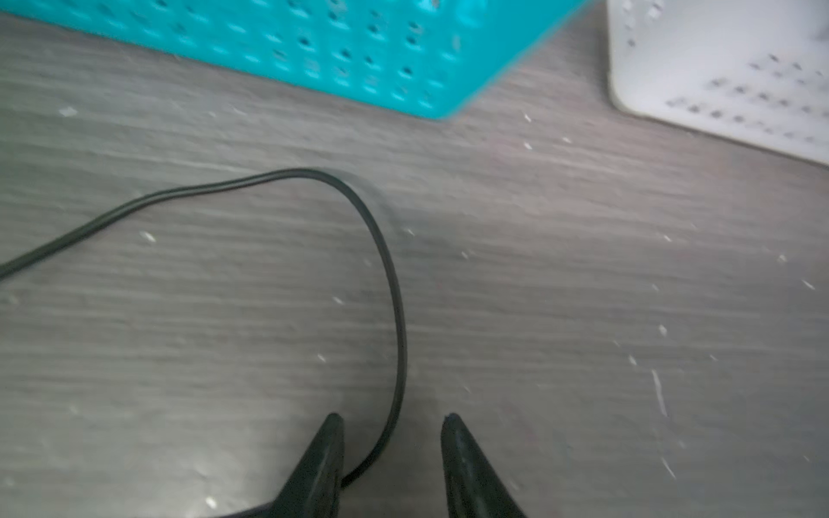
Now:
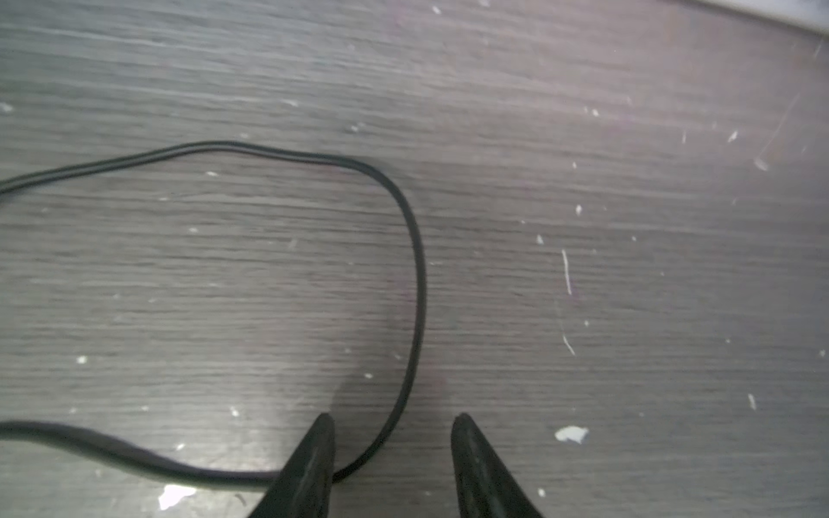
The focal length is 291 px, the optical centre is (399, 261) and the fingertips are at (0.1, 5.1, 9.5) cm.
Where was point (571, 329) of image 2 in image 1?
[669, 451]
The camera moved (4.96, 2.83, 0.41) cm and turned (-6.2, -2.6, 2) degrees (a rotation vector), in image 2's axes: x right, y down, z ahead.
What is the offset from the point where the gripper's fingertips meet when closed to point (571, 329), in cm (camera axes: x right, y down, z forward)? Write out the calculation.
Same point in image 1: (669, 451)
Lens distortion: small
Without the rotation = (669, 451) rotated by (6.2, 2.6, -2) degrees = (683, 407)
Disparity in x = 683 − 571 = 112 px
Pixels from centre = 683 − 399 = 284 px
Depth = (focal length × move right − pixels from centre × move ahead) ÷ disparity = (291 × 4.96 − 284 × 0.41) ÷ 112 = (1443.36 − 116.44) ÷ 112 = 1326.92 ÷ 112 = 11.8 cm
Right of the camera ≈ 7.0 cm
Down from the camera ≈ 2.6 cm
From the fingertips = (right, down, depth) − fingertips = (7.0, 2.6, 11.8) − (0.1, 5.1, 9.5) = (6.9, -2.5, 2.3) cm
Is that point where the fingertips would close? no
